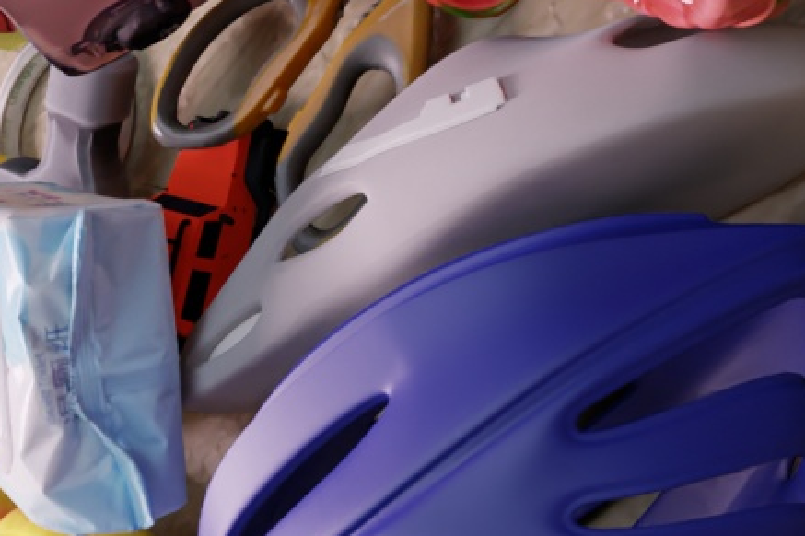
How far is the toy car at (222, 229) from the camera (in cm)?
67.5
